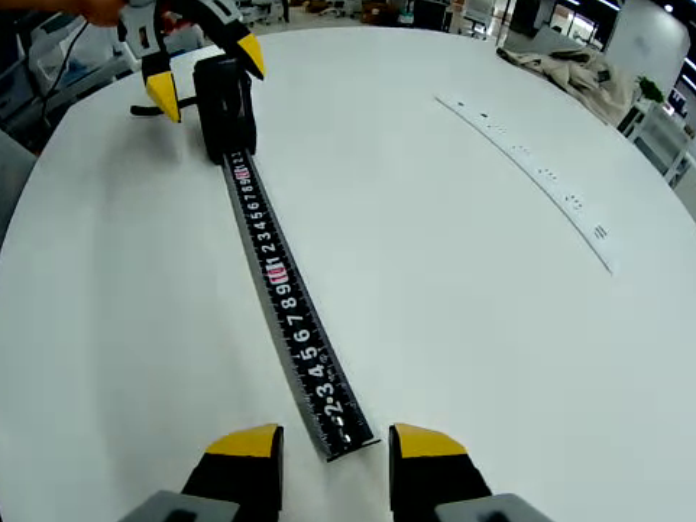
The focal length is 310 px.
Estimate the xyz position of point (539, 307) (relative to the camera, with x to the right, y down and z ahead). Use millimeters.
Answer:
(135, 30, 184)

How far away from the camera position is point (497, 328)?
0.567 feet

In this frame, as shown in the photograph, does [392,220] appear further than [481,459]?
Yes

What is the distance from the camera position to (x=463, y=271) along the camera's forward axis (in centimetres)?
19.5

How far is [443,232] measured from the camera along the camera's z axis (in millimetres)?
213

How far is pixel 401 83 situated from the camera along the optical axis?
37.0cm

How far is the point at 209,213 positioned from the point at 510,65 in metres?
0.77

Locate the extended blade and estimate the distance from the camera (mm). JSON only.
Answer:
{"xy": [281, 295], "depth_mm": 162}

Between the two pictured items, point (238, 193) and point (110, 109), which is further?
point (110, 109)

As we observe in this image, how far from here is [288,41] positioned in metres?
0.49

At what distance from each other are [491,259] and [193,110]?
0.36m

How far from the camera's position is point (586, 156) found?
0.34 m

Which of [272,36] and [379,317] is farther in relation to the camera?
[272,36]

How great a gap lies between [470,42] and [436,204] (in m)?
0.79

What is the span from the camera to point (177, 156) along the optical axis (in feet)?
0.81

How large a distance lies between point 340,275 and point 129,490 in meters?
0.18

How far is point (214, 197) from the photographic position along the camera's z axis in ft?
0.71

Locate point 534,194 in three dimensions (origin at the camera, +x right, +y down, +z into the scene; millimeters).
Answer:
(182, -68, 256)
